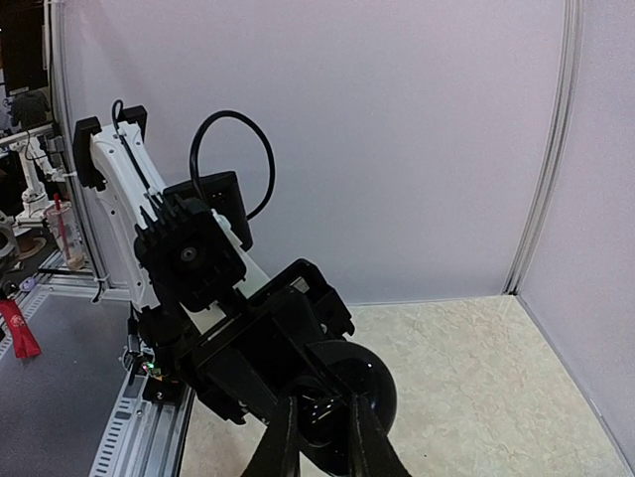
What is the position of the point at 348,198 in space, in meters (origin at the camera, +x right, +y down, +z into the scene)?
(0.058, -0.076, 0.653)

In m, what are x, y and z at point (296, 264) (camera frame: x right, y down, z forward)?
(-0.013, 0.016, 0.194)

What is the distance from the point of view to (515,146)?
0.61 metres

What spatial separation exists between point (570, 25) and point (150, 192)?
2.652ft

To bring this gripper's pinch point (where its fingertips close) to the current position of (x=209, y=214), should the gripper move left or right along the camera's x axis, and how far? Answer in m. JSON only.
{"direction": "left", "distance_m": 0.044}

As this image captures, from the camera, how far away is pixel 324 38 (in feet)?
1.66

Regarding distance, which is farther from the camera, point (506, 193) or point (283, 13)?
point (506, 193)

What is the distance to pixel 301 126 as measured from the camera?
581 millimetres

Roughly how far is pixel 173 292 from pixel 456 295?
0.79 meters

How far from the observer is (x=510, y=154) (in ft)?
2.04

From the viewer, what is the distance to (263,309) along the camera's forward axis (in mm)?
171

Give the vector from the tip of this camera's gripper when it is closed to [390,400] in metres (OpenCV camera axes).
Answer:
(0.021, -0.002, 0.003)

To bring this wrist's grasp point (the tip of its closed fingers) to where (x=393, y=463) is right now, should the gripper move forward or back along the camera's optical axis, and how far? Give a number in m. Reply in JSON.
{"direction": "back", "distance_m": 0.035}

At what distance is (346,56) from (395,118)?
0.14m

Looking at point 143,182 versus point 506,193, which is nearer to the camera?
point 143,182

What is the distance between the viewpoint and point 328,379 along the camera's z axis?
0.12 m

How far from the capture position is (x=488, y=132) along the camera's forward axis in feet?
1.96

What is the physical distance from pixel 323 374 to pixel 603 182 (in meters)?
0.66

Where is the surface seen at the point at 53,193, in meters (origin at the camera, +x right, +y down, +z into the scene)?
(-1.049, -0.173, 1.043)

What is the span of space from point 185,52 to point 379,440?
0.62m

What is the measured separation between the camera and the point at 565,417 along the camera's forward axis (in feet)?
1.40

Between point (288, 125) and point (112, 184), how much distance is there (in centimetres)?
33.5

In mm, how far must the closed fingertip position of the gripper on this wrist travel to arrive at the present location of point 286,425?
21

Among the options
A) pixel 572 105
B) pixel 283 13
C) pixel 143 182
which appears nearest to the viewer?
pixel 143 182

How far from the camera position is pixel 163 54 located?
1.623ft

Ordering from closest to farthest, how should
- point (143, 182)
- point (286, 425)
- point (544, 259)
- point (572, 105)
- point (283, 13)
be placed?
point (286, 425)
point (143, 182)
point (283, 13)
point (572, 105)
point (544, 259)

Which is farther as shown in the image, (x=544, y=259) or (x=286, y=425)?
(x=544, y=259)
